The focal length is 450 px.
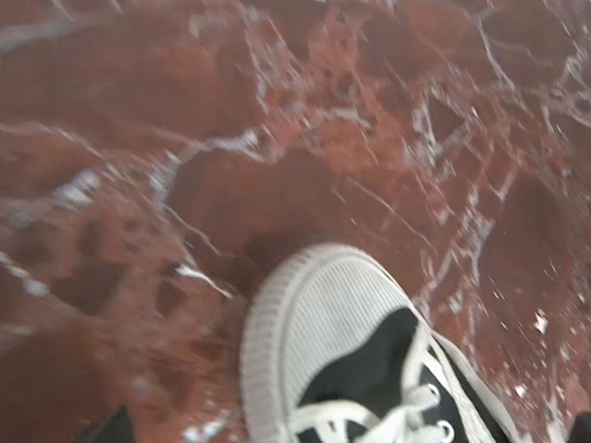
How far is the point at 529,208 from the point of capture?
0.336m

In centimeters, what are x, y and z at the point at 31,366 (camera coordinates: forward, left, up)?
(19.9, 10.4, -5.3)

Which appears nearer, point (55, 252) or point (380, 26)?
point (55, 252)

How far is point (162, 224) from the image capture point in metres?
0.239

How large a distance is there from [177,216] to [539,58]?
0.400m

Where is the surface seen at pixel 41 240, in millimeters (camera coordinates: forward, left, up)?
(219, 112, -7)

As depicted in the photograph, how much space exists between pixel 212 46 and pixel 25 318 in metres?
0.179

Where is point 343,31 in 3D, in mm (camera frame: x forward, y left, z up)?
(346, -39, 142)

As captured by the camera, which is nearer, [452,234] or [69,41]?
[69,41]

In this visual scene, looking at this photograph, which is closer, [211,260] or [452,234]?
[211,260]

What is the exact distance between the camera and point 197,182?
0.834 ft

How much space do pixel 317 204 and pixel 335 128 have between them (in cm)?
5.9

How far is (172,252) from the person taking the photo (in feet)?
0.771

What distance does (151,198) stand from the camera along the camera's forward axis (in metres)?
0.242

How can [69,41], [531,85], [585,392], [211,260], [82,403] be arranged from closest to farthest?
[82,403] < [211,260] < [69,41] < [585,392] < [531,85]

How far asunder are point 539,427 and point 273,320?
183 mm

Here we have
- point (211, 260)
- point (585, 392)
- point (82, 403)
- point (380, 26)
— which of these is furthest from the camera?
point (380, 26)

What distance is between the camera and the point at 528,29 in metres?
0.450

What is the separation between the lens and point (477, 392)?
0.211 meters

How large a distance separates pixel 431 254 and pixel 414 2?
0.239 meters

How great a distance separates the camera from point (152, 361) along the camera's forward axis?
0.699 ft

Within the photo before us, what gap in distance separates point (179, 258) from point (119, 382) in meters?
0.057

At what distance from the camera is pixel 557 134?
1.277ft
